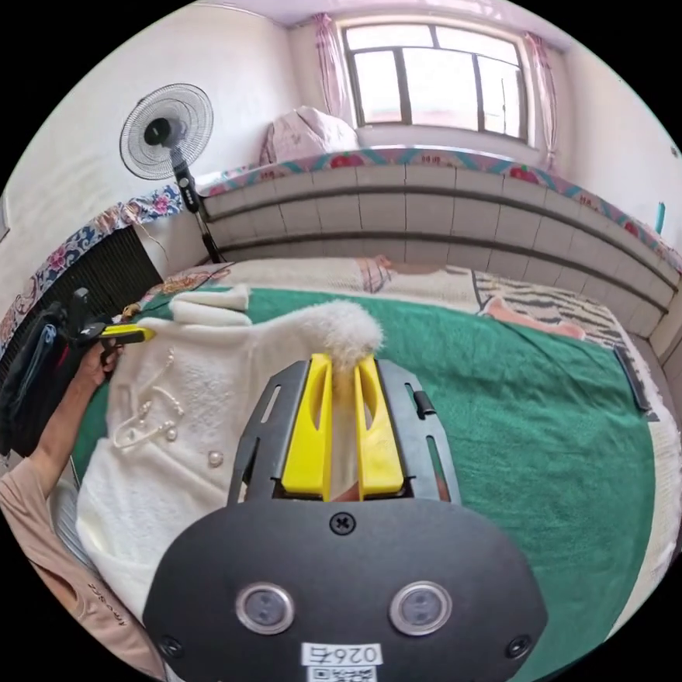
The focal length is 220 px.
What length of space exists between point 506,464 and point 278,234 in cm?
177.5

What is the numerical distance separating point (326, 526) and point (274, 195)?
1.70 metres

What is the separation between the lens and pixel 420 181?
1002 millimetres

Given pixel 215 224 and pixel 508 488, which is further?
pixel 215 224

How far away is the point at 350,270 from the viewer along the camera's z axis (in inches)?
30.64

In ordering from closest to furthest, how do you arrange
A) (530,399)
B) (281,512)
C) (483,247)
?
(281,512), (530,399), (483,247)

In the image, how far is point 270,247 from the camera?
1.57 meters

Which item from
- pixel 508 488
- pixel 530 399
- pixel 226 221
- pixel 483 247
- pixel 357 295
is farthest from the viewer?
pixel 226 221

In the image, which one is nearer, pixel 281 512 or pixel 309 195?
pixel 281 512

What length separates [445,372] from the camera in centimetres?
40.6

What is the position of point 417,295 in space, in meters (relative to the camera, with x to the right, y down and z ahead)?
(0.226, -0.139, 0.618)

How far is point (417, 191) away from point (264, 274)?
3.192 feet

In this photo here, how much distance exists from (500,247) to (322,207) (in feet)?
3.82

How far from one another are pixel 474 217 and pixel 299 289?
3.679 feet

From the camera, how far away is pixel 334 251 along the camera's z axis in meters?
1.47

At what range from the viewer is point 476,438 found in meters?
0.31

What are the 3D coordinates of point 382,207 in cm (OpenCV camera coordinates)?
(24.6, -82.2, 118.8)

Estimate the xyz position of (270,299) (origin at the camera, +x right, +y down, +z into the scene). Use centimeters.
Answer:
(-22.4, -13.3, 66.6)

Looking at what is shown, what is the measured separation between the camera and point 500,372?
37.9cm

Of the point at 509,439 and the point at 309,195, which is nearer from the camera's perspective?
the point at 509,439

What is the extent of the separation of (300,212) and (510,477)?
1.66 metres

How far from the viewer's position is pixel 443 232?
1167 millimetres

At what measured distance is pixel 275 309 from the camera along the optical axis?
621 mm
